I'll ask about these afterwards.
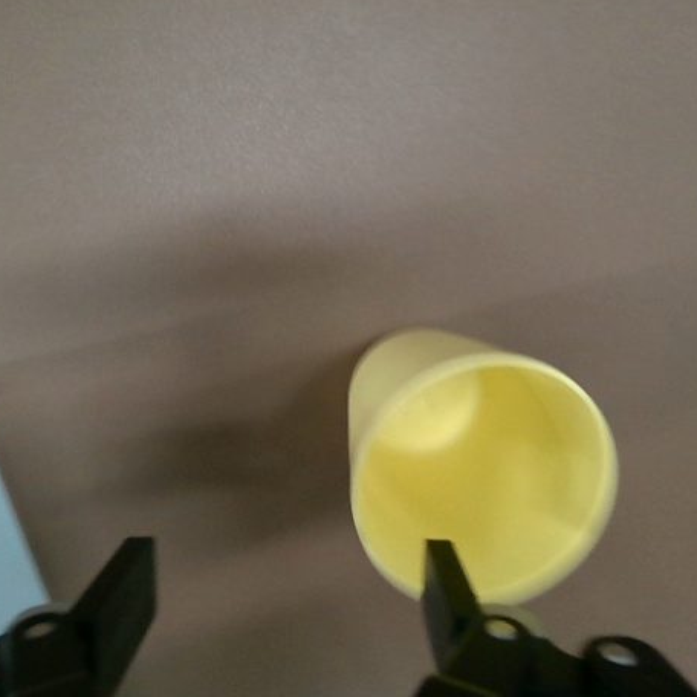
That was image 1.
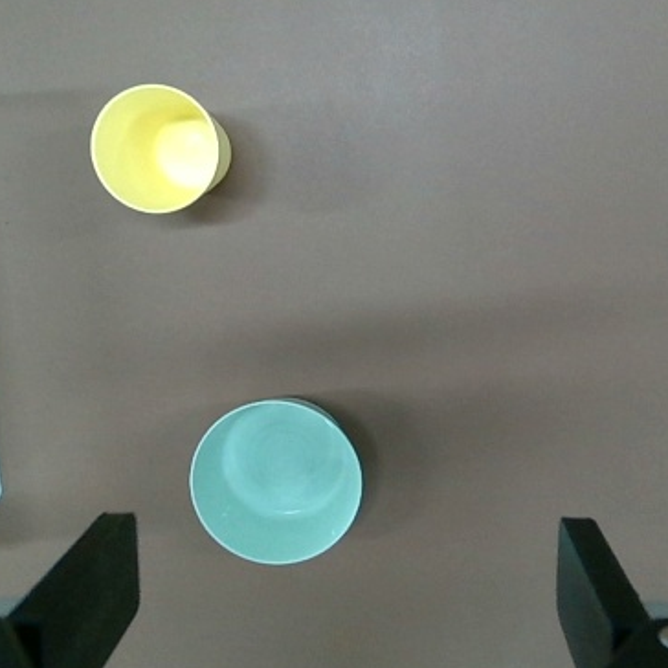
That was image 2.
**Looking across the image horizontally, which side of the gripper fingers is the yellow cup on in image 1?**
right

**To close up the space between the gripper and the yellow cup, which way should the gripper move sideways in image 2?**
left

